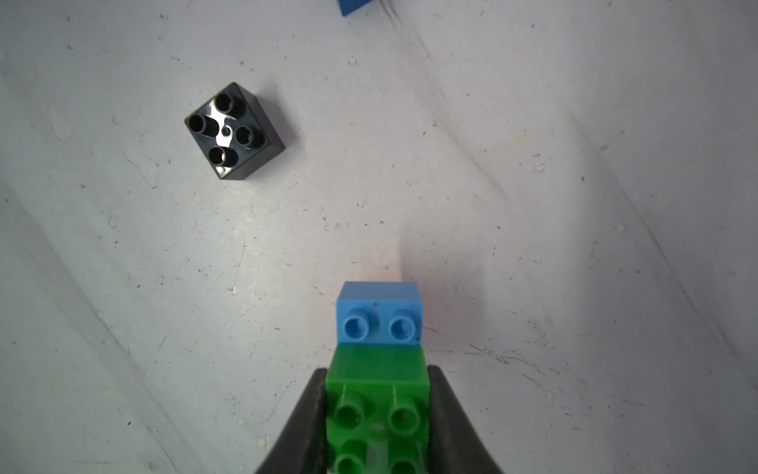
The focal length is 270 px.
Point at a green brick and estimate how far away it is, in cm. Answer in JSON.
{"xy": [377, 377], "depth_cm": 7.6}
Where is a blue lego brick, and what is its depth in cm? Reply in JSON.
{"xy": [380, 310], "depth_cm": 9.2}
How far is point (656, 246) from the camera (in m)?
0.14
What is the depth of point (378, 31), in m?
0.14
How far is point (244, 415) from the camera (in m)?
0.17
